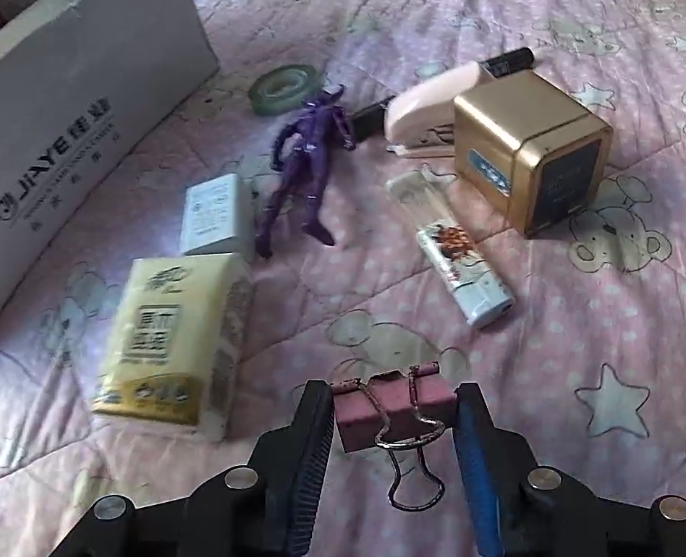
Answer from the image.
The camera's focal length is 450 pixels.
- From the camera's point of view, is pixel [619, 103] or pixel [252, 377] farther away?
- pixel [619, 103]
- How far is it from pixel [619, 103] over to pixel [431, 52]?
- approx. 130 mm
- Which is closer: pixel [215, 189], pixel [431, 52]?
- pixel [215, 189]
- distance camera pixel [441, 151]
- approx. 212 mm
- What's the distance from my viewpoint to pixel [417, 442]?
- approx. 117 mm
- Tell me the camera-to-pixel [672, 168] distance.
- approx. 178 mm
